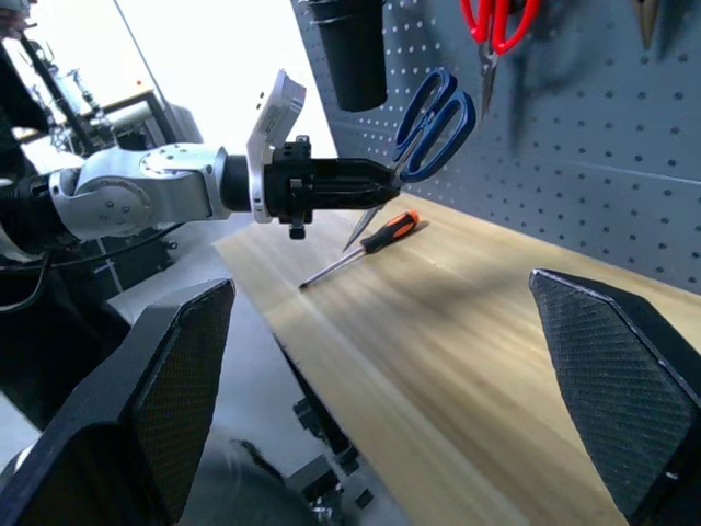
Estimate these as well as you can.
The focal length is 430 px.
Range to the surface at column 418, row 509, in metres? Around 0.275 metres.
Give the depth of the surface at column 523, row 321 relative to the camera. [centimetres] Around 38.1 centimetres.
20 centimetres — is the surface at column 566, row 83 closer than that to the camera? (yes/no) No.
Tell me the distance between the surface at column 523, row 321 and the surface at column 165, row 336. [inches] Around 14.3 inches.
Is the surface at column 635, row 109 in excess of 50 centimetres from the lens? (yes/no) No.
